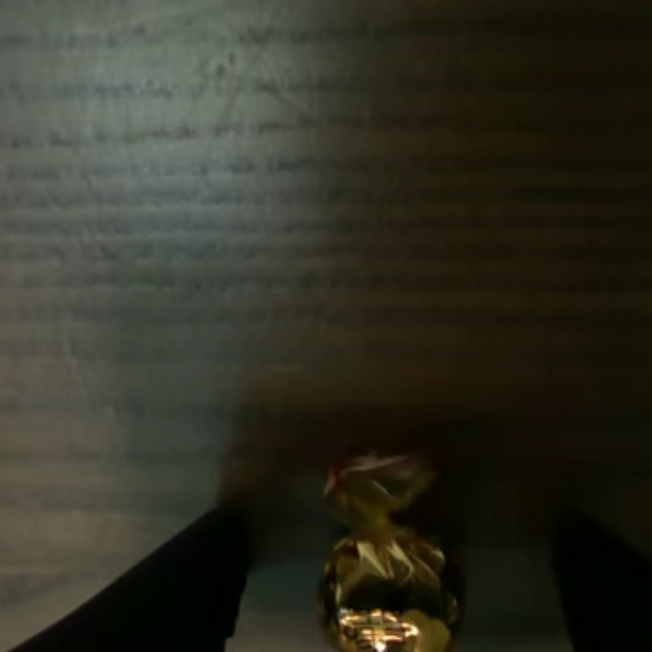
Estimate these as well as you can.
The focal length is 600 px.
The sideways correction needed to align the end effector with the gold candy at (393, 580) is 2 millimetres to the left.
